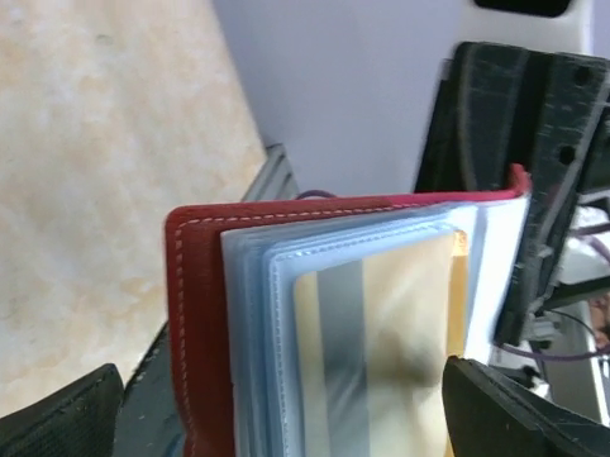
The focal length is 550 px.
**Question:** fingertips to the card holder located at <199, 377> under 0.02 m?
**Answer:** No.

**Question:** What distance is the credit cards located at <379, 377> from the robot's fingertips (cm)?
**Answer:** 2.5 cm.

